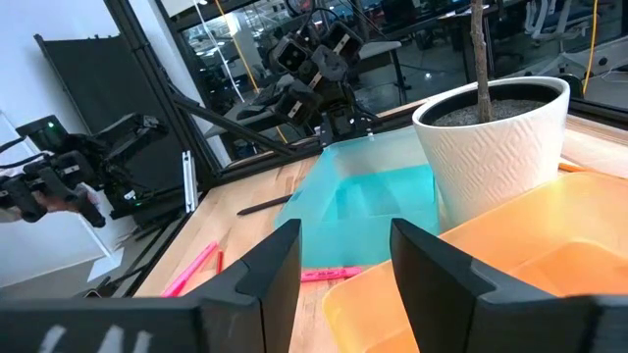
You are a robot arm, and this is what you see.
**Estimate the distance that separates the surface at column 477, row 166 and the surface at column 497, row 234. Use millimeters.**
64 millimetres.

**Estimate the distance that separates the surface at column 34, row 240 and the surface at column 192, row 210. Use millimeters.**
3282 millimetres.

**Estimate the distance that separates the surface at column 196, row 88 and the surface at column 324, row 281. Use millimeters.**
3576 millimetres.

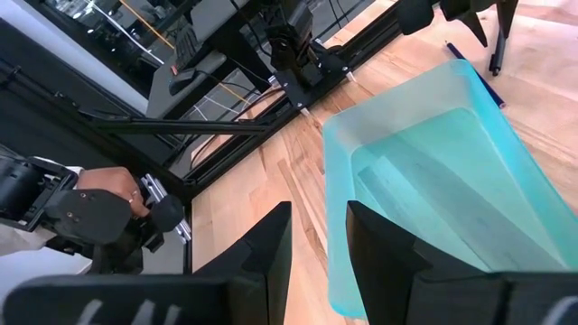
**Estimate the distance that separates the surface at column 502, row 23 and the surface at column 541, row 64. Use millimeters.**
77 millimetres.

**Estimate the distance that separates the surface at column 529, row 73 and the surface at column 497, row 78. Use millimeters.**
32 millimetres.

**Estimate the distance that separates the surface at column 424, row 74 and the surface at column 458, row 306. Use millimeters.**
376 millimetres.

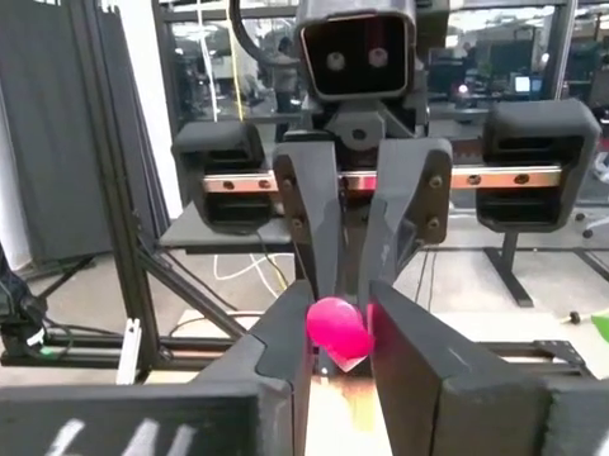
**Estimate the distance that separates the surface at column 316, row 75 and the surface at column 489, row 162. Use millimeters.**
93 millimetres.

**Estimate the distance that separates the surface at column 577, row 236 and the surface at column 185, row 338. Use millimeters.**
3400 millimetres.

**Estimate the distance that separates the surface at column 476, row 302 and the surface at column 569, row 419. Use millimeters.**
2614 millimetres.

